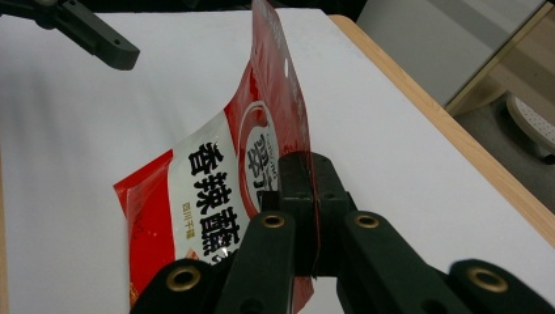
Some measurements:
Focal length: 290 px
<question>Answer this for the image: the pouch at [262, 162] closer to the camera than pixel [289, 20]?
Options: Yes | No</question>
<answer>Yes</answer>
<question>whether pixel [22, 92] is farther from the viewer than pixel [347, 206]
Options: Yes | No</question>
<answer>Yes</answer>
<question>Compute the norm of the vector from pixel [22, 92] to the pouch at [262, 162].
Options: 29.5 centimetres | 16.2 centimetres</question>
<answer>29.5 centimetres</answer>
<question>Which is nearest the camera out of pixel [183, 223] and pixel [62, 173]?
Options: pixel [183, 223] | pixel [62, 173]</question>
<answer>pixel [183, 223]</answer>
